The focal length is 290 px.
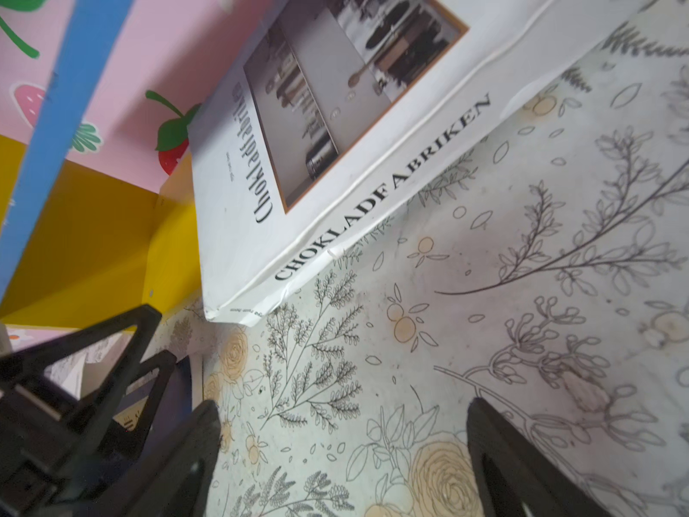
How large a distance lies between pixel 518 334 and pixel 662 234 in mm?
57

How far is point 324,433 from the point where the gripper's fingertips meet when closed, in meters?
0.088

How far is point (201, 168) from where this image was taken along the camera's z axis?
0.237m

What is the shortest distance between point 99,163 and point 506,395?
625 millimetres

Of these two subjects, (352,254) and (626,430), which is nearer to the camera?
(626,430)

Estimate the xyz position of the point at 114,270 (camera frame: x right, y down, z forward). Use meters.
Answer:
(-0.290, 0.014, 0.366)

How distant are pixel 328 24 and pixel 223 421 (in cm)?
27.4

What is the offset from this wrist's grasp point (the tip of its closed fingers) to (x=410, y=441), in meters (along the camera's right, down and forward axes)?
(0.032, 0.032, 0.043)

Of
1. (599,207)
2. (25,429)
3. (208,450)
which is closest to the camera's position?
(208,450)

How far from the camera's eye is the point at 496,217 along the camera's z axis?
0.138 metres

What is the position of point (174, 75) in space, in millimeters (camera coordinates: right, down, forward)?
(-237, -239, 399)

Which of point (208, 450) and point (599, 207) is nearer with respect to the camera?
point (208, 450)

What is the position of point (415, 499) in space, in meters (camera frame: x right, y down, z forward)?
(0.032, 0.101, 0.131)

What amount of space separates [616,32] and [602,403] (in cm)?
14.3

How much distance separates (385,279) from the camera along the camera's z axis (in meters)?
0.168

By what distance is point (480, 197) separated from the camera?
0.476 feet

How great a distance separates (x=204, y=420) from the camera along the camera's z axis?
8.6cm

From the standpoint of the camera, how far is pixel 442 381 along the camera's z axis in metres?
0.136

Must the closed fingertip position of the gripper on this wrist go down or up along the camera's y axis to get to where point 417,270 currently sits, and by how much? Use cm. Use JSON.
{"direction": "up", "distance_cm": 4.3}

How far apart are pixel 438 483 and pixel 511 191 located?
0.416 feet

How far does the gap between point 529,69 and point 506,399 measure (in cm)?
12.6

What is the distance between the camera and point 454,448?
127mm

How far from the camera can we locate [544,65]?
118mm

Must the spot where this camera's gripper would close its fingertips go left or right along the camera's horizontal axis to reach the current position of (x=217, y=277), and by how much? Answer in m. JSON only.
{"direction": "left", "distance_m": 0.079}

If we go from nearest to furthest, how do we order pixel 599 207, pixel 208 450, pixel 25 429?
pixel 208 450 < pixel 599 207 < pixel 25 429

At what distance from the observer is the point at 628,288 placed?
104 millimetres

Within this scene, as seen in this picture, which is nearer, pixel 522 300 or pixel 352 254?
pixel 522 300
